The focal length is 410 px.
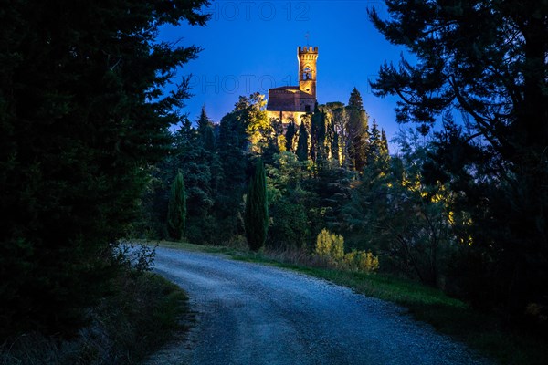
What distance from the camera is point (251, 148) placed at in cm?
4931

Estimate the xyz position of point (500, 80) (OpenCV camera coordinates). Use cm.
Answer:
(394, -177, 714)

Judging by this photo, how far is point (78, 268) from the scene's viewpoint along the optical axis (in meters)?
4.51

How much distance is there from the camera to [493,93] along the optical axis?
310 inches

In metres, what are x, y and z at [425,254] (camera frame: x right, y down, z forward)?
(6.28, 2.98, 17.08)

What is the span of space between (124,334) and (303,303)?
420 cm

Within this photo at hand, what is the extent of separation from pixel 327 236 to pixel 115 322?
20.2 metres

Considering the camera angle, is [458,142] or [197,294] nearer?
[458,142]

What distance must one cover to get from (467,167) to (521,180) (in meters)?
2.65

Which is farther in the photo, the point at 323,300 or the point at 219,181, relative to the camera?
the point at 219,181

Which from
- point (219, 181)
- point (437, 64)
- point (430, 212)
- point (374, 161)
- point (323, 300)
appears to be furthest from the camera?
point (219, 181)

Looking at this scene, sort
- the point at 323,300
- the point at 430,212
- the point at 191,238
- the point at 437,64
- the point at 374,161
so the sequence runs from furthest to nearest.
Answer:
the point at 191,238, the point at 374,161, the point at 430,212, the point at 323,300, the point at 437,64

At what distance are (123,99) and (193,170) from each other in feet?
106

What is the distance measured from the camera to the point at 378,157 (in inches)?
908

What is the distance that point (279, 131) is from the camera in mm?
71062

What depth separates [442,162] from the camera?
27.1ft

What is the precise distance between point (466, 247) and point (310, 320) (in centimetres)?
316

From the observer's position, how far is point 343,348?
564 cm

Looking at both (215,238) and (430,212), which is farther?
(215,238)

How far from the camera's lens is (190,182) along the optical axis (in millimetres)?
36500

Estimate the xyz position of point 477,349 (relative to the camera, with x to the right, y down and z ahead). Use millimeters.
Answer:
(2786, 2298, 5637)

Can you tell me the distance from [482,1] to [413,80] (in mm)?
1819

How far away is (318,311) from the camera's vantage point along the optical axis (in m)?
7.93
